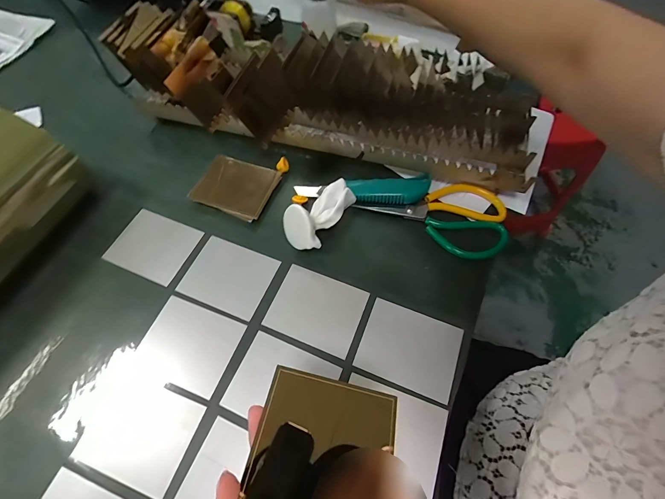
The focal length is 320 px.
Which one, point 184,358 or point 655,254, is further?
point 655,254

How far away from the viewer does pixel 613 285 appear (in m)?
1.108

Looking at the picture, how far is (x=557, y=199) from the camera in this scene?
1212 millimetres

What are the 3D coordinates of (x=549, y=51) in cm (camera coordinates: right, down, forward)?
(19.9, -18.1, 29.5)

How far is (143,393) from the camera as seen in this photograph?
32.5 centimetres

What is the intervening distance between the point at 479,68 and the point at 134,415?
602 millimetres

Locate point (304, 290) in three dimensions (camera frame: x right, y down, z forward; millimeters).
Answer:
(-33, 48, 376)

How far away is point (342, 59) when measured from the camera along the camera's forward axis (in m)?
0.441

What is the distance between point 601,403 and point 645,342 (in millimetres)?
48

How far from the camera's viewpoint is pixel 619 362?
21.1 cm

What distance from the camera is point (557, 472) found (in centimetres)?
22.2

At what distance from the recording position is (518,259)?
3.751 ft

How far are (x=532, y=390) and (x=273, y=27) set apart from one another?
2.107 feet

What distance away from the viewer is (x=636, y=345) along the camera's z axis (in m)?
0.207

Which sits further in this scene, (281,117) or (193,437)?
(281,117)

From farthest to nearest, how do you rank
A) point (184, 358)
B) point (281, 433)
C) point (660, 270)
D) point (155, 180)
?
point (660, 270) > point (155, 180) > point (281, 433) > point (184, 358)

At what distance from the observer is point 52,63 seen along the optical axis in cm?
55.3

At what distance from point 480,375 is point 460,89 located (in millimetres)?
441

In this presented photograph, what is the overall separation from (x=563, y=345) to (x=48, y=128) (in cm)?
139.6

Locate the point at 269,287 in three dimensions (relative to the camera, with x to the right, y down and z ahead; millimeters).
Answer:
(-75, 45, 379)

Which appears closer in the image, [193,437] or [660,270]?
[193,437]

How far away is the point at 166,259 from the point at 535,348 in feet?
3.729

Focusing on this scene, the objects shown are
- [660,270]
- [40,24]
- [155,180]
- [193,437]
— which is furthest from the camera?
[660,270]
